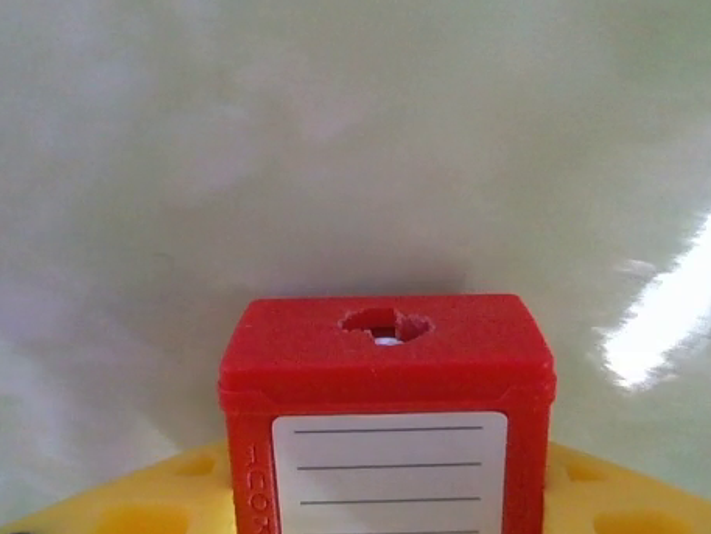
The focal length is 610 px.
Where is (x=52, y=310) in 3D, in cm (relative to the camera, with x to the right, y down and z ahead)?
(-4.4, 0.6, 9.1)

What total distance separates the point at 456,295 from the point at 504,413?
0.066 feet

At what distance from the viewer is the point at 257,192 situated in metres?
0.087

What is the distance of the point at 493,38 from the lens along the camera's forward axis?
8.1 centimetres

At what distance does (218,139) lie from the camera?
8.4 centimetres

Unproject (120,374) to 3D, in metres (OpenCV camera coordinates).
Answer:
(-0.036, 0.016, 0.095)

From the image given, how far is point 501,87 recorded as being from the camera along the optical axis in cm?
8.3

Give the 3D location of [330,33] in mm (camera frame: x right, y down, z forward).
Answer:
(-3, -31, 80)

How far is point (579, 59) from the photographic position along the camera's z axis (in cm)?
8.2

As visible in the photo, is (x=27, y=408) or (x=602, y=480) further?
(x=27, y=408)

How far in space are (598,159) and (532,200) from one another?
0.44 inches

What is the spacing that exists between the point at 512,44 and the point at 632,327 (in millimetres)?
48

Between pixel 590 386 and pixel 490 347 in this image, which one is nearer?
pixel 490 347

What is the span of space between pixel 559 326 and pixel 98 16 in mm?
79

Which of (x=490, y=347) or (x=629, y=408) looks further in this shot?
(x=629, y=408)

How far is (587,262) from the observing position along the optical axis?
92mm

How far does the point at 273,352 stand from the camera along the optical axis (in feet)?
0.234

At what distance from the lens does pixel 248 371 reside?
0.224ft

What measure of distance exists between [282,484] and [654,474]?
69 mm

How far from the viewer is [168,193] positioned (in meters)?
0.086
